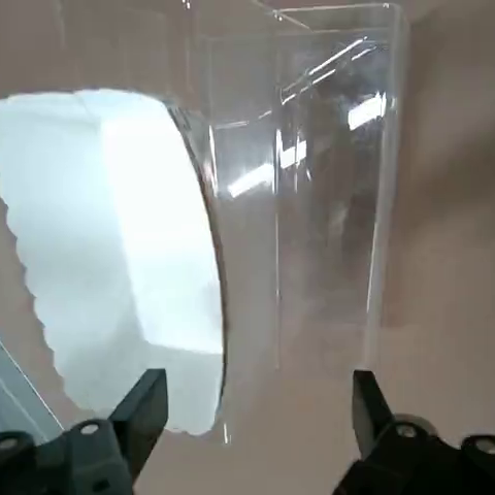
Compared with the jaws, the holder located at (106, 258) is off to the left.
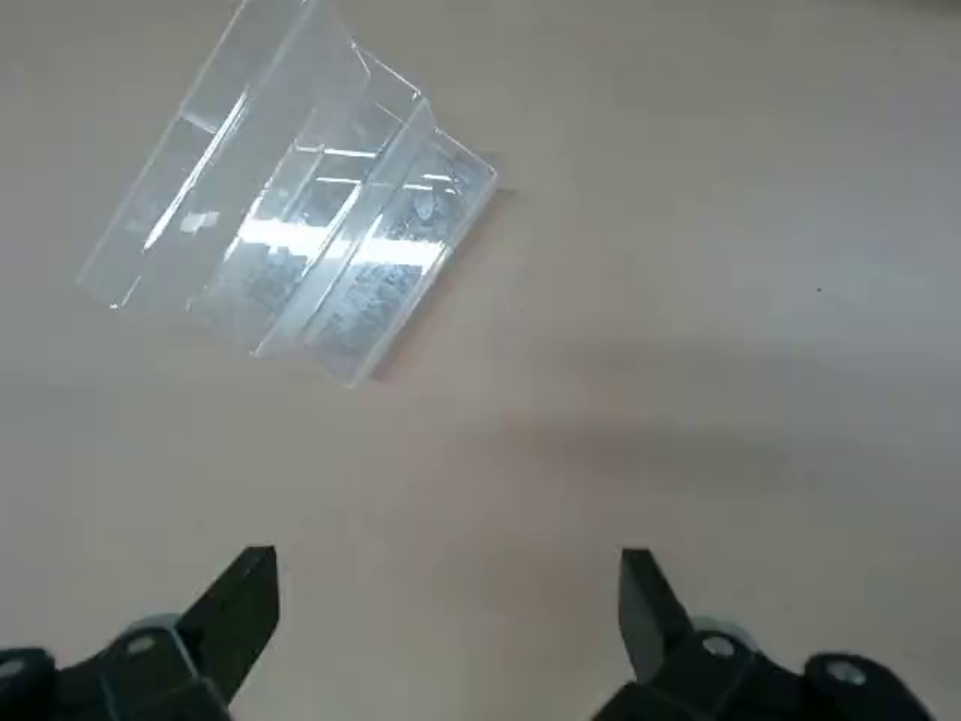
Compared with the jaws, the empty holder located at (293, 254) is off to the left.
